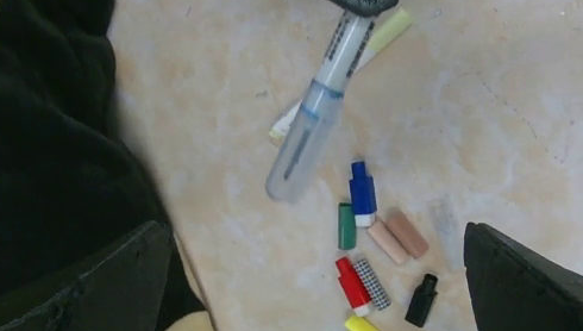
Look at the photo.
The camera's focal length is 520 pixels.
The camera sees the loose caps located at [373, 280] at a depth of 13.3 in.
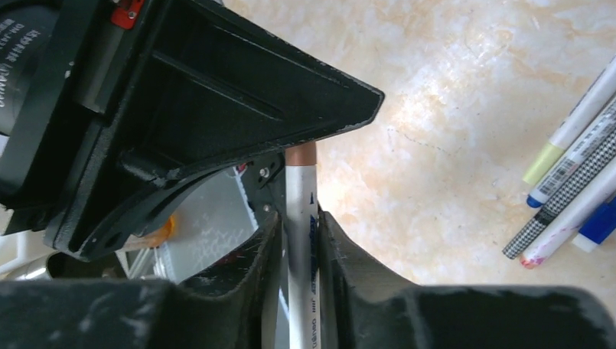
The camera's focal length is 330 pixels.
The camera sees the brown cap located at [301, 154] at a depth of 5.0 in.
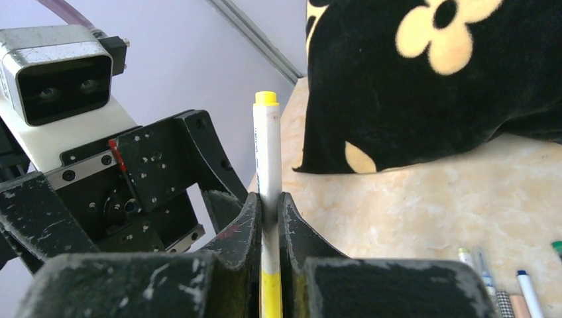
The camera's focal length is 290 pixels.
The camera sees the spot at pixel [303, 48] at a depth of 29.9 in.
